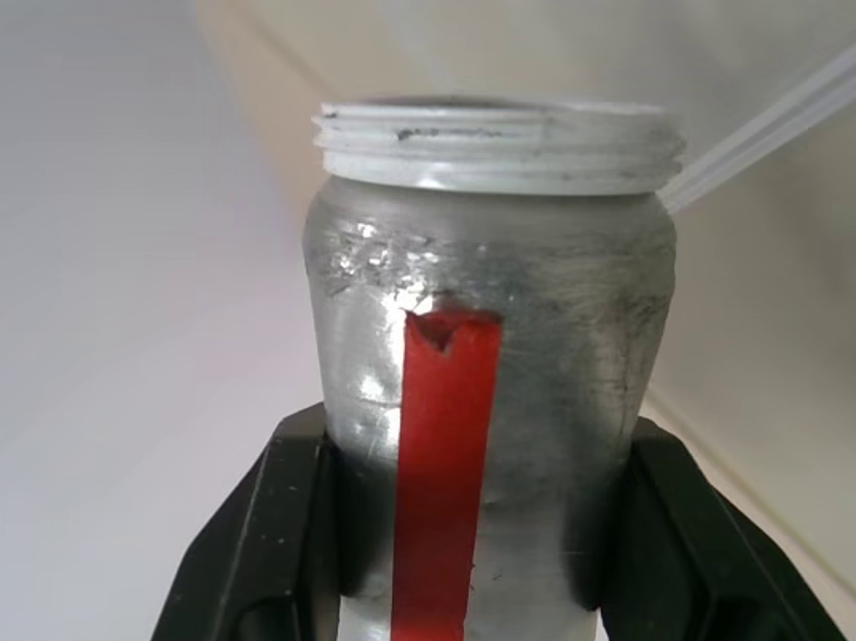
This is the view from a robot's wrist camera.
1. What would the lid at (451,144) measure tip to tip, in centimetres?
close to 3.8 centimetres
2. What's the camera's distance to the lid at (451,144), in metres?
The depth is 0.059 metres.
